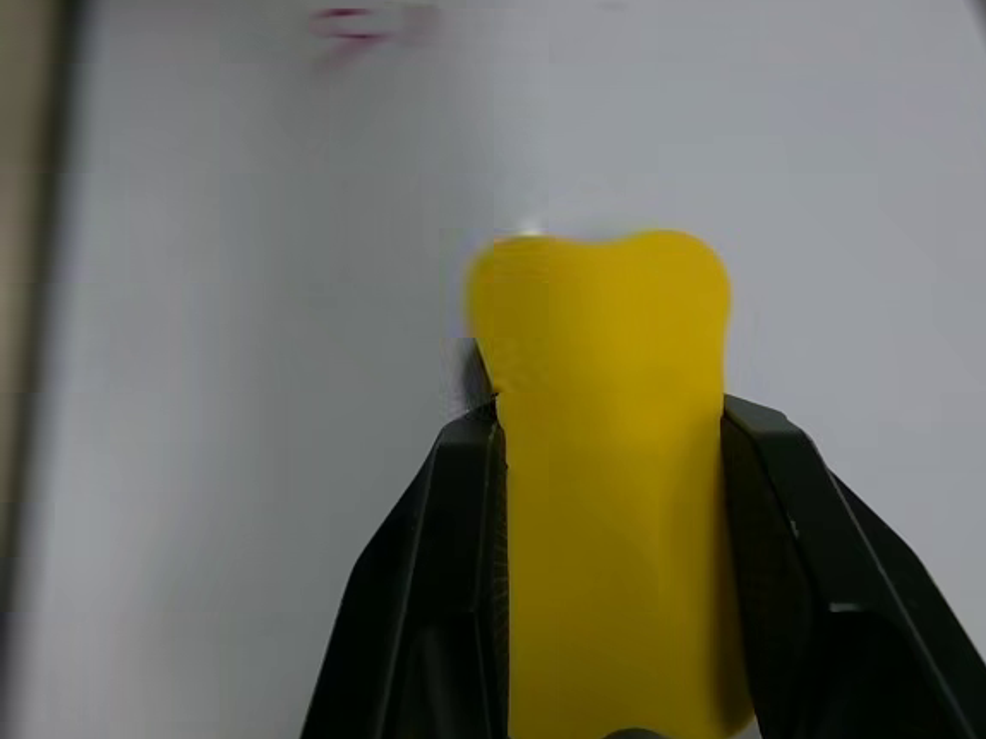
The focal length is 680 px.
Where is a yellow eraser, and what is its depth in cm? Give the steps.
Location: (606, 486)
Opposite edges: (596, 241), (621, 728)
Apparent size = √((621 - 596)² + (728 - 241)²) = 488 px
Physical size ≈ 6.4 cm
Depth = focal length · physical size / apparent size = 680 · 6.4 / 488 = 8.9 cm
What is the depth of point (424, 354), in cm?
10.6
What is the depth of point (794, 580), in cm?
6.5
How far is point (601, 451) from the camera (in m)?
0.087
